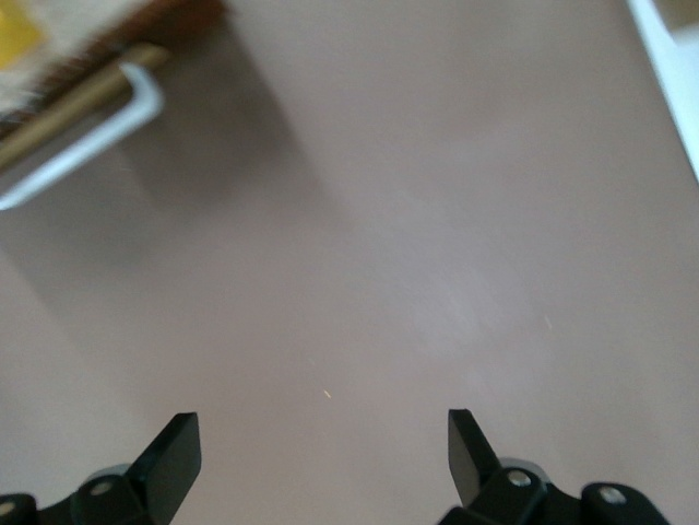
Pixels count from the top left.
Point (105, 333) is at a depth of 19.4in.
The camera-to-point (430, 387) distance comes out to 20.1in.
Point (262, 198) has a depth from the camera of 18.2in.
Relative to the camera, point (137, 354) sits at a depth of 19.6in.
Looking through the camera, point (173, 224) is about 18.4in away.
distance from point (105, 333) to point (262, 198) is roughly 9.7in
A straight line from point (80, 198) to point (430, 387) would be 17.9in long.
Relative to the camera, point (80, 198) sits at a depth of 18.2in.
